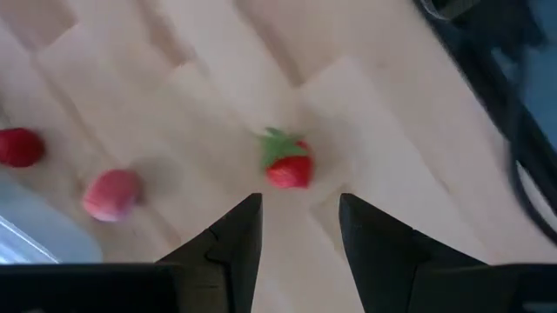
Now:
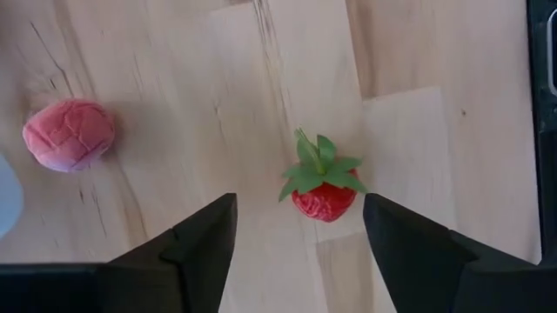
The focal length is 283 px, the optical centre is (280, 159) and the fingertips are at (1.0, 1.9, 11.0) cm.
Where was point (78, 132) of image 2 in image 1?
[113, 191]
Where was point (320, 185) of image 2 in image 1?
[277, 160]
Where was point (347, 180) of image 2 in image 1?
[298, 150]
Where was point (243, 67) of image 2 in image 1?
[202, 106]
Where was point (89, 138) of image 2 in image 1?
[121, 193]
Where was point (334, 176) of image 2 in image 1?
[286, 150]
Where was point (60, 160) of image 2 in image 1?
[109, 213]
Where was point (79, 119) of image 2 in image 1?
[111, 183]
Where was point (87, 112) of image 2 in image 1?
[114, 177]
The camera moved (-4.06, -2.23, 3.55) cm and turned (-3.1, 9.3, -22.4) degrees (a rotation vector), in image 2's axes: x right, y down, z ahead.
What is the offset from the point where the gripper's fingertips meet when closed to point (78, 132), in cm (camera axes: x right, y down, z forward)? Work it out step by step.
Match in image 1: (113, 191)
Lens distortion: small
Corrected for the turn = (113, 191) rotated by (3.1, -9.3, 22.4) degrees = (48, 95)
Disparity in y = 95 - 132 = -37 px
Pixels from centre = 95 - 159 = -64 px
Depth = (focal length · move down - pixels from centre · move ahead) / disparity = (283 · (-2.23) - (-64) · 3.55) / (-37) = (-631.09 - (-227.2)) / (-37) = -403.89 / (-37) = 10.9 cm
Right of the camera = (x - centre x) · depth / focal length = (78 - 280) · 10.9 / 283 = -7.8 cm
Down from the camera = (y - centre y) · depth / focal length = (132 - 159) · 10.9 / 283 = -1.0 cm
Offset = (right, down, depth) - fingertips = (-7.8, -1.0, 10.9) - (1.0, 1.9, 11.0) = (-8.8, -2.9, -0.1) cm
Between the fingers? no
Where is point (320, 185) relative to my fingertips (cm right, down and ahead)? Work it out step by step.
Match in image 1: (277, 160)
Lens distortion: small
Corrected for the turn = (277, 160) rotated by (3.1, -9.3, 22.4) degrees = (235, 135)
Disparity in x = 235 - 320 = -85 px
Pixels from centre = 235 - 280 = -45 px
Depth = (focal length · move right - pixels from centre · move ahead) / disparity = (283 · (-4.06) - (-45) · 3.55) / (-85) = (-1148.98 - (-159.75)) / (-85) = -989.23 / (-85) = 11.6 cm
Right of the camera = (x - centre x) · depth / focal length = (320 - 280) · 11.6 / 283 = 1.6 cm
Down from the camera = (y - centre y) · depth / focal length = (185 - 159) · 11.6 / 283 = 1.1 cm
Offset = (right, down, depth) - fingertips = (1.6, 1.1, 11.6) - (1.0, 1.9, 11.0) = (0.6, -0.8, 0.6) cm
Between the fingers? maybe
